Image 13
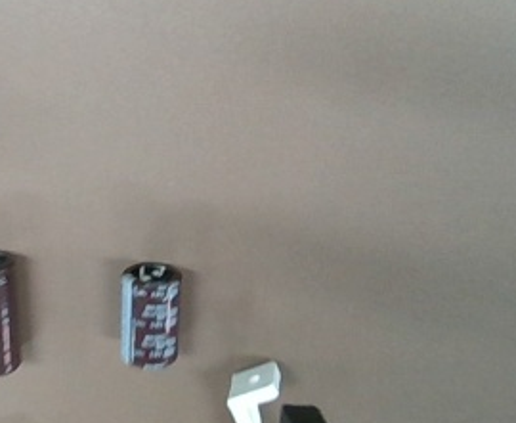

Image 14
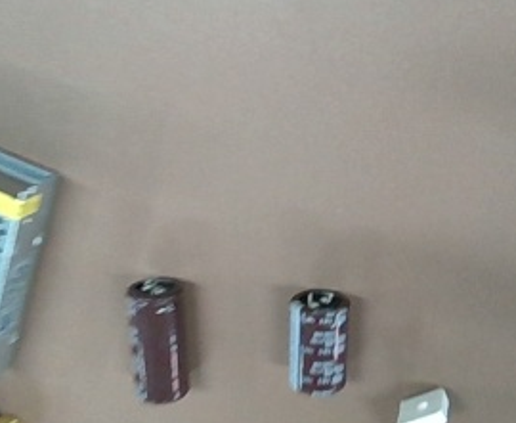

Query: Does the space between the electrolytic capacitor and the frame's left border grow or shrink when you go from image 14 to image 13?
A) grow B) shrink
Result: B
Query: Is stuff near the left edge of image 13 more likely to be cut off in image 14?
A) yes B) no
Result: B
